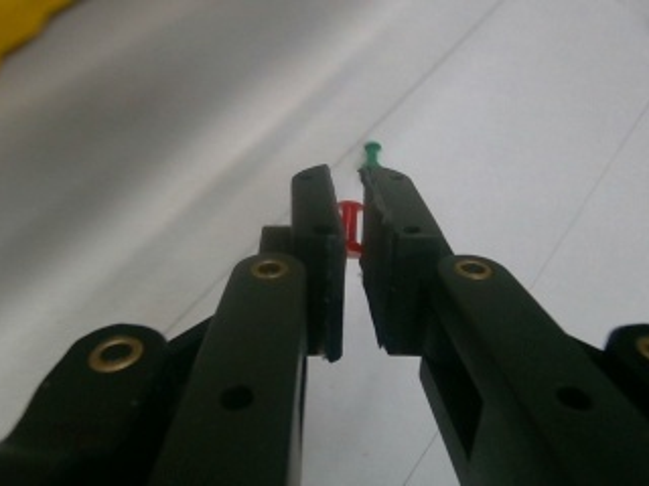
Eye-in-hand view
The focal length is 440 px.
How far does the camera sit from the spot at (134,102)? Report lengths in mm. Roughly 177 millimeters.
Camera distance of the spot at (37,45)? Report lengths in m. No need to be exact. Maybe 0.18 meters.
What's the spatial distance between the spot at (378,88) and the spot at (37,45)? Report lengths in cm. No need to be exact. The distance is about 14 centimeters.
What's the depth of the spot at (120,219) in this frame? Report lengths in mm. The spot at (120,219) sits about 159 millimeters away.
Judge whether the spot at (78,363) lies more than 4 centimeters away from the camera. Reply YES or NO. YES.
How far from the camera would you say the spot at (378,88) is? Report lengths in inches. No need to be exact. The camera is 8 inches from the spot at (378,88).
